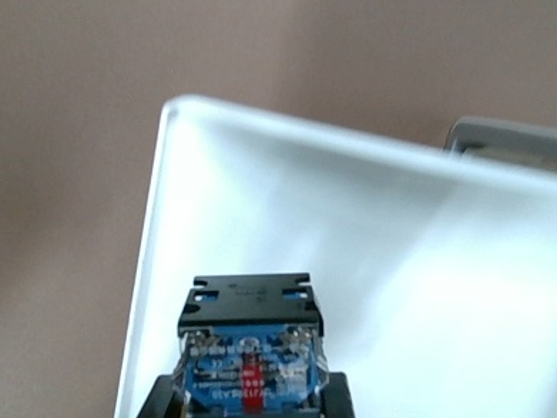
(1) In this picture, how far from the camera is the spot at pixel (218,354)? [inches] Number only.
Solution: 5.1
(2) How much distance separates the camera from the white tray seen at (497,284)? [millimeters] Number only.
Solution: 235
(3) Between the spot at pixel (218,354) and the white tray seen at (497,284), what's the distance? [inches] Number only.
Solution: 5.9
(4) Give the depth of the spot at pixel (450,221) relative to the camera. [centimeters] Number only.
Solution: 22.9
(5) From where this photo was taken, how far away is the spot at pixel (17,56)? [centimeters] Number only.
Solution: 32.1
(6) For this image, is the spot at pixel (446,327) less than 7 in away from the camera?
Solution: nope
